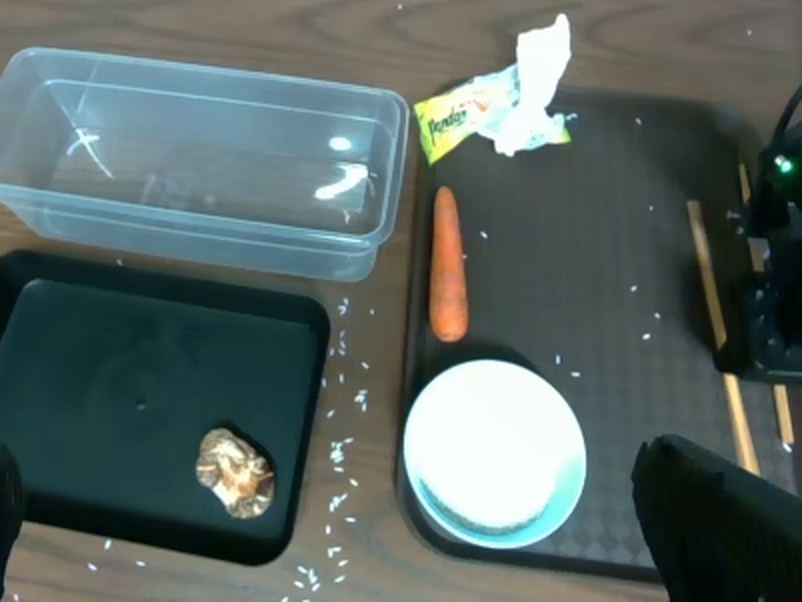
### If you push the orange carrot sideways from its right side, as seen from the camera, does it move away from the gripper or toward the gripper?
toward the gripper

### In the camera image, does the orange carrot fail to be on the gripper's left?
yes

